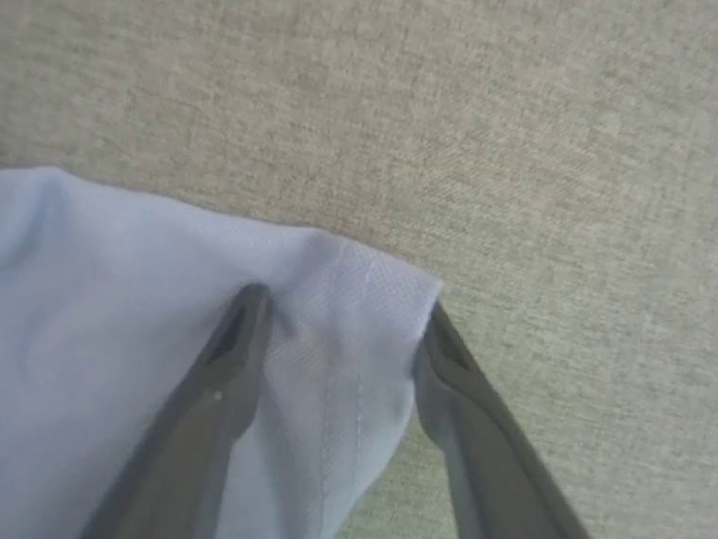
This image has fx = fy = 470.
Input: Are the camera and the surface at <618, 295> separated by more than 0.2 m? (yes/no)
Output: No.
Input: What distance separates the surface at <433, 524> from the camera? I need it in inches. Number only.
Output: 4.4
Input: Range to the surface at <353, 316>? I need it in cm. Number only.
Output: 10.1
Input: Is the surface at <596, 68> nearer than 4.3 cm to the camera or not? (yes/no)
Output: No.
